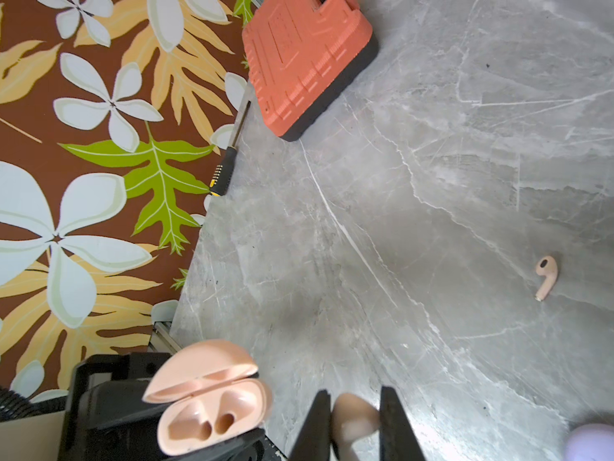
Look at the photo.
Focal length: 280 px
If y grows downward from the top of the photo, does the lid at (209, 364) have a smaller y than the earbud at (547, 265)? No.
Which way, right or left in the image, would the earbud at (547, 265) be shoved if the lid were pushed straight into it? Right.
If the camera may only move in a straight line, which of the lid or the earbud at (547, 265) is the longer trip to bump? The earbud.
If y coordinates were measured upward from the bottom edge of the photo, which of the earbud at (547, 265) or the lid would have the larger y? The earbud.
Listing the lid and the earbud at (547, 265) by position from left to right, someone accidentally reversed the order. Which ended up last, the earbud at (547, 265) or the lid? The lid.
